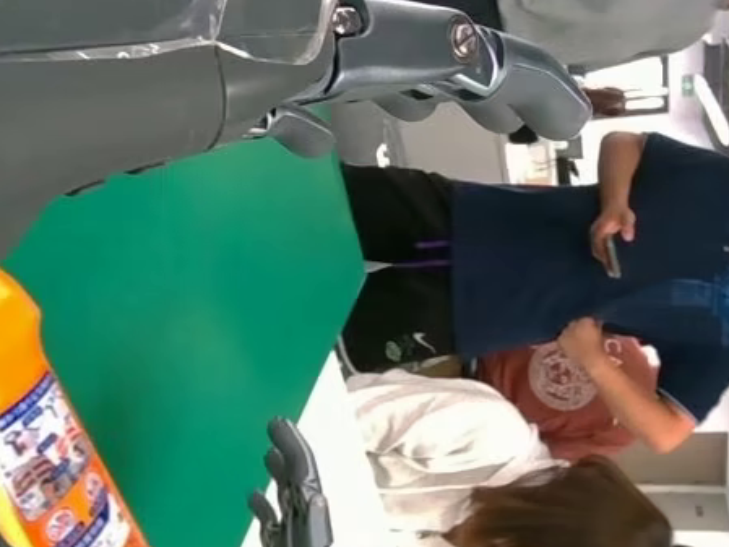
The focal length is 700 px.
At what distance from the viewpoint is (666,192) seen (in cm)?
133.3

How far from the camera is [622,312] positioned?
4.493ft

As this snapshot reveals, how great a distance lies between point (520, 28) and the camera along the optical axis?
1.132 m

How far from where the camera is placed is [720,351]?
4.409ft

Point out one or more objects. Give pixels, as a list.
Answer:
- bottle (49, 466)

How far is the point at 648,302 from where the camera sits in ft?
4.413
